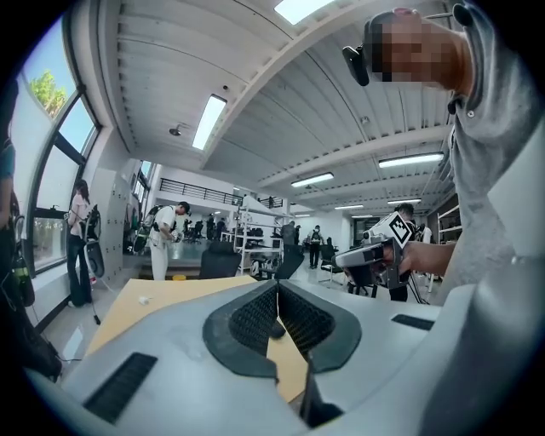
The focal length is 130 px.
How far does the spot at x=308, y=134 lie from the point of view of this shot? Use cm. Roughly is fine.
Approx. 170 cm
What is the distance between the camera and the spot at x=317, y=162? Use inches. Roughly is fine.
Approx. 88 in
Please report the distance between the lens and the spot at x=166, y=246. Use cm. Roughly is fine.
Approx. 152 cm
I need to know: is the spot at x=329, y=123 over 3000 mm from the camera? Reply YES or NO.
NO
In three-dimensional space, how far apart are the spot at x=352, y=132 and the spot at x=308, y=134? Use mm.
Approx. 671 mm
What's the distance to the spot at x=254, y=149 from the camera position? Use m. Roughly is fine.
Approx. 2.07 m
